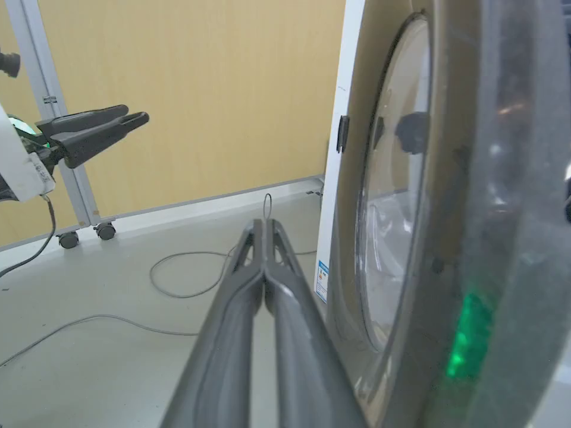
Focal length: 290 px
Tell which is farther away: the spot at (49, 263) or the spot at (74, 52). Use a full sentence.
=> Of the spot at (49, 263) and the spot at (74, 52), the one sitting further away is the spot at (49, 263).
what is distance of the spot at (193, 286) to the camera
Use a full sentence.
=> The distance from the camera to the spot at (193, 286) is 32.5 inches.
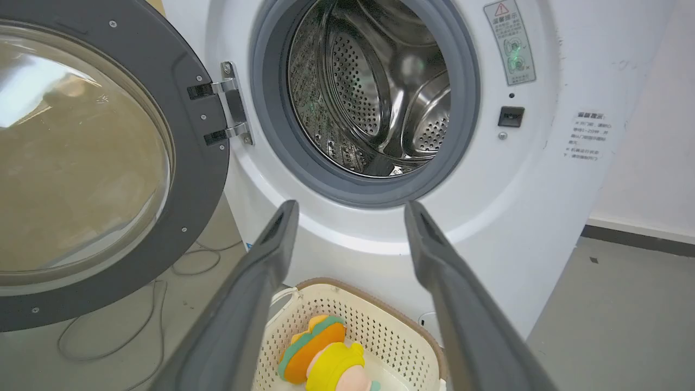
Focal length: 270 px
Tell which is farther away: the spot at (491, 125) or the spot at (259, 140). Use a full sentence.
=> Of the spot at (491, 125) and the spot at (259, 140), the one sitting further away is the spot at (259, 140).
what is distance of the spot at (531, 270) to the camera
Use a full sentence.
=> The distance from the camera to the spot at (531, 270) is 13.7 inches.
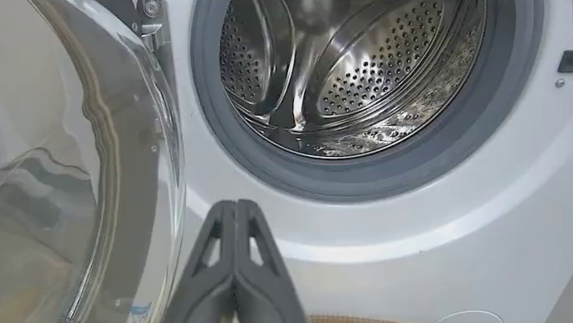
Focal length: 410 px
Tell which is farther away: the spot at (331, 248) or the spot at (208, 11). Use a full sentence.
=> Of the spot at (331, 248) and the spot at (208, 11), the one sitting further away is the spot at (331, 248).
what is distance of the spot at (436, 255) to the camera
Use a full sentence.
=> The distance from the camera to the spot at (436, 255) is 20.9 inches.
